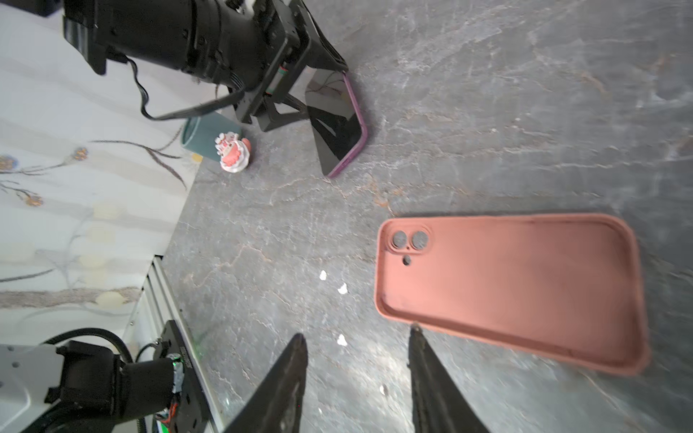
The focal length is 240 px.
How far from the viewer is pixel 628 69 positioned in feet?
0.483

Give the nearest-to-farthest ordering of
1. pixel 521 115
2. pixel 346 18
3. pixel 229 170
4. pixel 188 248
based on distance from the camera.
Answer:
pixel 521 115
pixel 346 18
pixel 229 170
pixel 188 248

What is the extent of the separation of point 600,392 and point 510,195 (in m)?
0.107

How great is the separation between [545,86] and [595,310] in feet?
0.451

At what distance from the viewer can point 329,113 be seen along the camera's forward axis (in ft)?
0.966

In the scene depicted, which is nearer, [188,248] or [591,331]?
[591,331]

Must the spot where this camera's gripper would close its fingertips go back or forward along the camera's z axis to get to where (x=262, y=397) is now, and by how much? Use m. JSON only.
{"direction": "back", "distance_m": 0.031}

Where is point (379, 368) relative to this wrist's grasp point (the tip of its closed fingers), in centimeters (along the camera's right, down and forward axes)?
(2.0, 6.9, 10.0)

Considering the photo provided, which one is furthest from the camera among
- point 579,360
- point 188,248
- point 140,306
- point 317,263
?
point 140,306

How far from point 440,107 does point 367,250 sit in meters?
0.137

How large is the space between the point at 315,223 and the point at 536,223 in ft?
0.662

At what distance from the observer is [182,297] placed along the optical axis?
440 millimetres

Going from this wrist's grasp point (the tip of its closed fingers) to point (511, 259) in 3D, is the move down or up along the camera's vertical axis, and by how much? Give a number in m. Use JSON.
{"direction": "up", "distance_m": 0.019}

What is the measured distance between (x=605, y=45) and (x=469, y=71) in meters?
0.083

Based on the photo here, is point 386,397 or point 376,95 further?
point 376,95

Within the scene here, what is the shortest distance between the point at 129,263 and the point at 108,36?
1.873 ft

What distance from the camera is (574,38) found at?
0.552ft

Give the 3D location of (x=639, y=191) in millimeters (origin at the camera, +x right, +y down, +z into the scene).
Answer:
(154, -8, 132)

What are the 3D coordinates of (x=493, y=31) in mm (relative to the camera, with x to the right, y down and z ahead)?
(115, -138, 205)

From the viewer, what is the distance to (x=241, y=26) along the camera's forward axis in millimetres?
201

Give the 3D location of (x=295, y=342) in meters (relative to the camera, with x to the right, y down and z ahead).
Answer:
(-0.021, 0.044, 0.085)

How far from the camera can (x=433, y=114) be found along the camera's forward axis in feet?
0.722

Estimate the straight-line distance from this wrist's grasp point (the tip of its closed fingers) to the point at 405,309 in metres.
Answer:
0.108

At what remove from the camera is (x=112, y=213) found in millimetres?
504

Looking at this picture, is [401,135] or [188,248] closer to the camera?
[401,135]

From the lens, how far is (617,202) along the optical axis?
13.6 cm

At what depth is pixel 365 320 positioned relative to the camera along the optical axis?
8.33 inches
